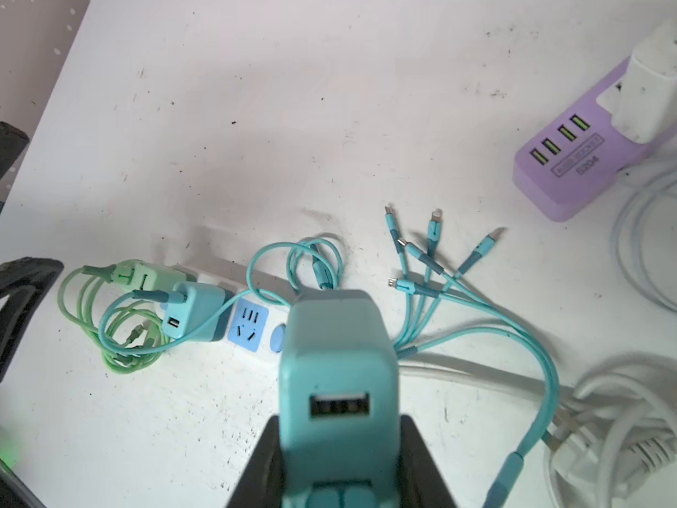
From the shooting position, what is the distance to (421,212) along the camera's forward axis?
29.7cm

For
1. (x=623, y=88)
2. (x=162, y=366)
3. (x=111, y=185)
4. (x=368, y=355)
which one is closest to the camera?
(x=368, y=355)

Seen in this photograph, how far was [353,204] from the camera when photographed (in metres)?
0.324

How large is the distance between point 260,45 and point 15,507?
0.544 m

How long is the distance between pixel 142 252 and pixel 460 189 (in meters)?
0.355

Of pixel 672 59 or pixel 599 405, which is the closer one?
pixel 672 59

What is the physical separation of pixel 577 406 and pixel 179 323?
0.270m

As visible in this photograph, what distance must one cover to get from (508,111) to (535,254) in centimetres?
10.8

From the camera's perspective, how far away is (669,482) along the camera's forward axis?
0.684ft

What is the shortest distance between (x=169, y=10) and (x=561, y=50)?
52.4 cm

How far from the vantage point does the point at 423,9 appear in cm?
33.3

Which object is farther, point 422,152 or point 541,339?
point 422,152

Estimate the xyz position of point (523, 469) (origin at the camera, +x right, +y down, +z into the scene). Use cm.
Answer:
(11.4, 12.4, 23.7)

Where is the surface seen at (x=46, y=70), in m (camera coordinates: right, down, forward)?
(-0.537, -0.316, 0.654)

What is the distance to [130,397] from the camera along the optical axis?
15.36 inches

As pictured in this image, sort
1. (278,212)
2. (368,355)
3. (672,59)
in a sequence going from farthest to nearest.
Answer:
(278,212) → (672,59) → (368,355)

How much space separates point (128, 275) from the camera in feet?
1.022

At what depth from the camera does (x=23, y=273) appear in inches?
5.90

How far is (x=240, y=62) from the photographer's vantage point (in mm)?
427

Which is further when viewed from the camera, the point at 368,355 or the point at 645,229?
the point at 645,229

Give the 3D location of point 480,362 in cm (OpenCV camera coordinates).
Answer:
(9.8, 6.9, 25.9)

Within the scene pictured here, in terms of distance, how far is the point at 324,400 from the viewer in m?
0.079
